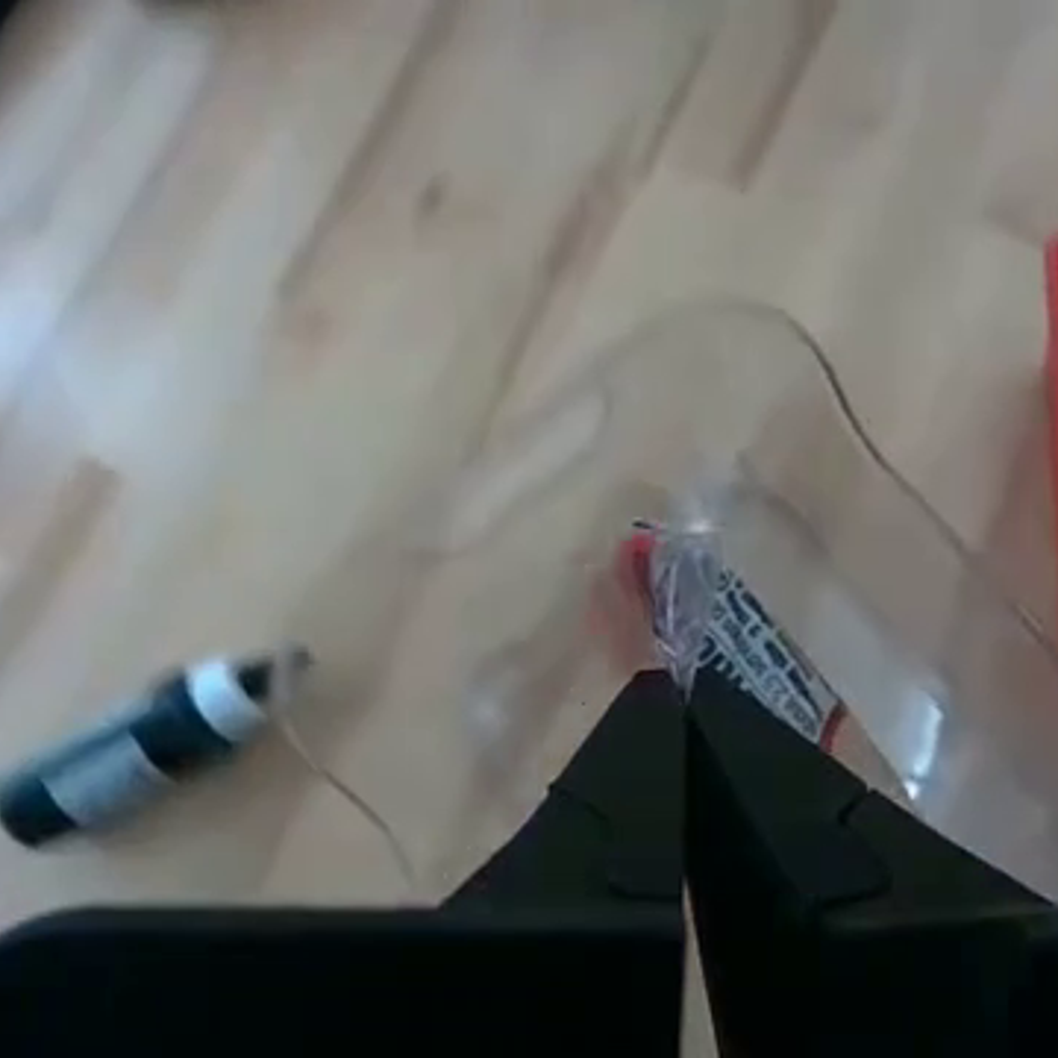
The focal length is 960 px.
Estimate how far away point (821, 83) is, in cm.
40.1
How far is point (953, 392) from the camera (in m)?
0.351
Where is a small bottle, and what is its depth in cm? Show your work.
Position in the image: (119, 765)
Edges: (135, 705), (180, 781)
Size in the image = sqrt((180 - 135)^2 + (781 - 705)^2) = 88 px
Physical size ≈ 3.1 cm
Depth = focal length * physical size / size in the image = 960 * 3.1 / 88 = 33.8 cm
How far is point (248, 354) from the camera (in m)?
0.410
